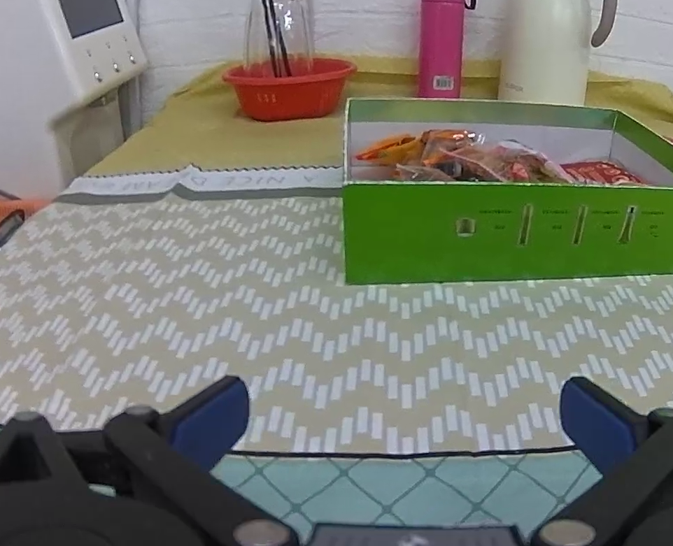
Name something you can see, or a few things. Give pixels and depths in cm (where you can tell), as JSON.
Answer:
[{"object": "pink bottle", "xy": [442, 36], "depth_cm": 66.4}, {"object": "green open box", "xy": [533, 232], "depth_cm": 30.3}, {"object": "cream thermos jug", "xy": [553, 24], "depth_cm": 60.3}, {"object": "white water dispenser", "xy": [2, 70]}, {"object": "red bowl", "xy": [289, 84], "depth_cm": 60.8}]

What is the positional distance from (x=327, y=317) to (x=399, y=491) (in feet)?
0.41

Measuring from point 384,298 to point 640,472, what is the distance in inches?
9.76

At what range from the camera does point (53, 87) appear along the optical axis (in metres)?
0.58

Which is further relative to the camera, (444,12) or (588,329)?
(444,12)

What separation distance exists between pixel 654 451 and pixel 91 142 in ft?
2.62

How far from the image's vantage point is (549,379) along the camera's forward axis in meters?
0.25

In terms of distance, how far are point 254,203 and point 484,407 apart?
276 mm

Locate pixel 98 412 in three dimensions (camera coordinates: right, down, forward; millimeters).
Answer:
(-122, 70, 239)

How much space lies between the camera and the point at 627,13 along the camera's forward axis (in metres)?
0.67

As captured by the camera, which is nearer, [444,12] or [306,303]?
[306,303]

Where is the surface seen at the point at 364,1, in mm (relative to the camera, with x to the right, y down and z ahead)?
(32, -410, 715)

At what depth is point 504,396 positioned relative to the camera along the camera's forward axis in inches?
9.44

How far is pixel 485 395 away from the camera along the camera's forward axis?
0.24 m

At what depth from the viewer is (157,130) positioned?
65.8cm

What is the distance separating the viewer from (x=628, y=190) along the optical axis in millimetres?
284

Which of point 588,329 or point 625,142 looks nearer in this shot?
point 588,329

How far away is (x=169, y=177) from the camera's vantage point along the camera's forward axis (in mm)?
496
